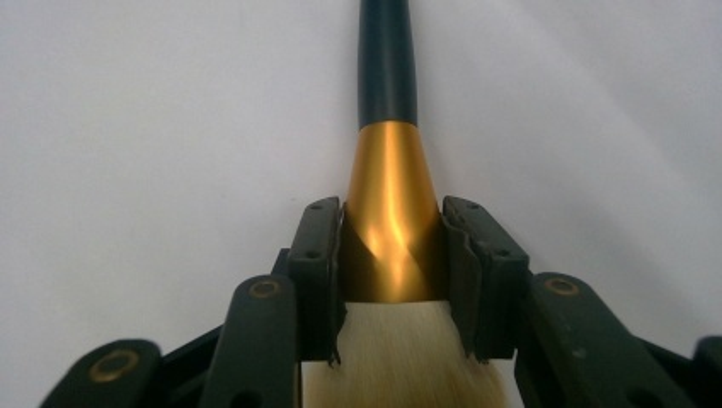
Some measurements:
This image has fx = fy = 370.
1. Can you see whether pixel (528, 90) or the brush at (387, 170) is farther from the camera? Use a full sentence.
For pixel (528, 90) versus the brush at (387, 170), the deeper object is pixel (528, 90).
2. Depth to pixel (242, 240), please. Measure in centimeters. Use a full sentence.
In this image, the depth of pixel (242, 240) is roughly 12 cm.
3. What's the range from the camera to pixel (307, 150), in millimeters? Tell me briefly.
Measured from the camera, pixel (307, 150) is 120 mm away.
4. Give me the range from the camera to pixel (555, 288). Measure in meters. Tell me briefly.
Looking through the camera, pixel (555, 288) is about 0.07 m away.
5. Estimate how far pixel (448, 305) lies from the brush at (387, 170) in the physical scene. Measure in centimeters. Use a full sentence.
In the real scene, the brush at (387, 170) and pixel (448, 305) are separated by 3 cm, point to point.
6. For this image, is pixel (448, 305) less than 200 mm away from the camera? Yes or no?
Yes.
